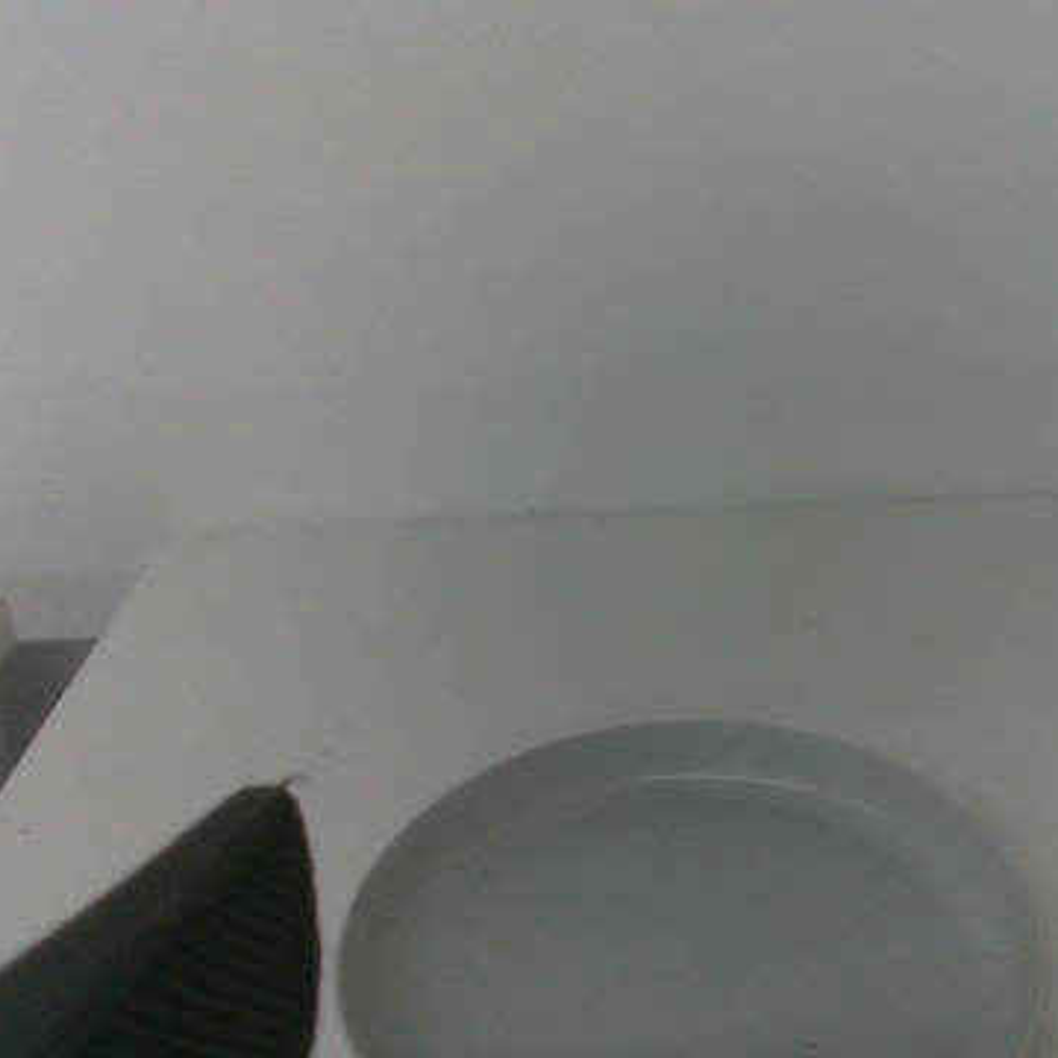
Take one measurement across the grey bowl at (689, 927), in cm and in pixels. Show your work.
Physical size ≈ 19.3 cm
Edges: (362, 890), (1024, 890)
Apparent size = 1024 - 362 = 662 px
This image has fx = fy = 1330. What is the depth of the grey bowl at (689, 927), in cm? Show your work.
Depth = focal length × physical size / apparent size = 1330 × 19.3 / 662 = 38.8 cm
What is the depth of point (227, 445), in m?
0.636
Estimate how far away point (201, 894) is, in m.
0.096
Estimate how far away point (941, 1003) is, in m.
0.361
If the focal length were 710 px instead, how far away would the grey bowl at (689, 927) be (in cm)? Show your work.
Depth = focal length × physical size / apparent size = 710 × 19.3 / 662 = 20.7 cm
